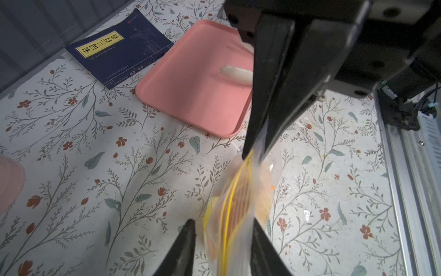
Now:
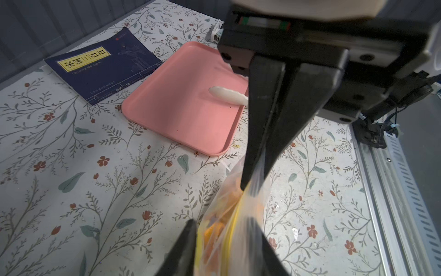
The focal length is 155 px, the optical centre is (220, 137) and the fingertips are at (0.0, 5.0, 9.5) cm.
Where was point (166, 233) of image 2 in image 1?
[179, 208]
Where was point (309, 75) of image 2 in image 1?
[320, 33]
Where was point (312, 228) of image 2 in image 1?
[325, 211]
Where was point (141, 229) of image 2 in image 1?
[156, 204]
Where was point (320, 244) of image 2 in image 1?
[333, 226]
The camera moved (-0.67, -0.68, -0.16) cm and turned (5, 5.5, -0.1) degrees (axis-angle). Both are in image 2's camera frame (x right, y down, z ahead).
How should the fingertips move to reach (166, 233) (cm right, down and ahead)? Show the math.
In image 1: (179, 208)
Lens distortion: small
With the camera's turn undone = (179, 208) rotated by (-5, -5.5, 0.1) degrees = (160, 228)
Shift in x = 160 - 166 = -6 px, too small to triangulate
Estimated depth ≈ 21.0 cm
Right of the camera ≈ -7.3 cm
Down from the camera ≈ 12.1 cm
From the fingertips = (right, down, depth) - fingertips = (-7.3, 12.1, 21.0) - (0.0, 5.0, 9.5) = (-7.3, 7.1, 11.5) cm
Between the fingers? no
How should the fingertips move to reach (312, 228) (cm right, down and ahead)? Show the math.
In image 1: (325, 211)
Lens distortion: small
With the camera's turn undone = (325, 211) rotated by (-5, -5.5, 0.1) degrees = (309, 224)
Shift in y = 224 - 228 = -4 px, too small to triangulate
Estimated depth ≈ 24.8 cm
Right of the camera ≈ 14.8 cm
Down from the camera ≈ 13.6 cm
From the fingertips = (right, down, depth) - fingertips = (14.8, 13.6, 24.8) - (0.0, 5.0, 9.5) = (14.8, 8.6, 15.3) cm
Between the fingers? no
